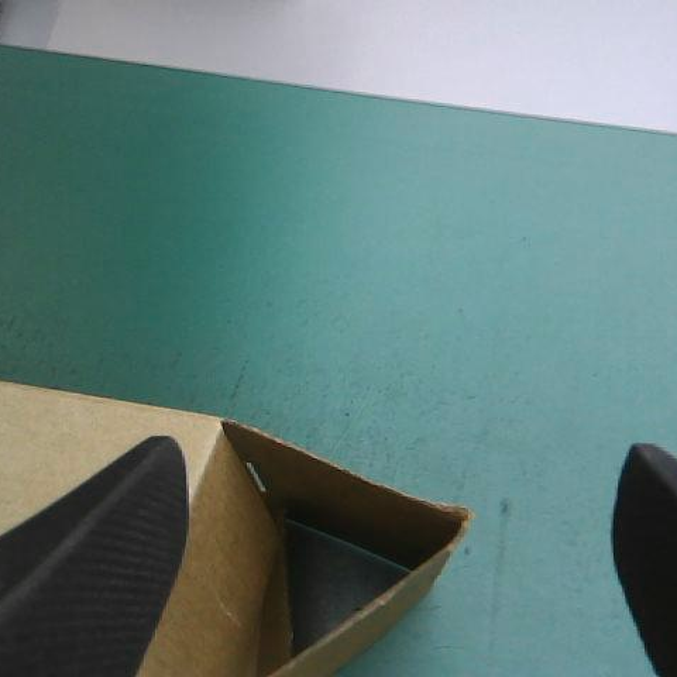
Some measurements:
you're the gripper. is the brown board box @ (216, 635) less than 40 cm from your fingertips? Yes.
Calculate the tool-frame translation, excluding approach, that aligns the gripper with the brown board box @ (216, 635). Left by 8.0 cm / down by 17.1 cm.
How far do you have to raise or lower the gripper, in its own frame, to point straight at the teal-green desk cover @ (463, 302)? Down by 11.4 cm.
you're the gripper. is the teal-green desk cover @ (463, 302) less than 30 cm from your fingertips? No.
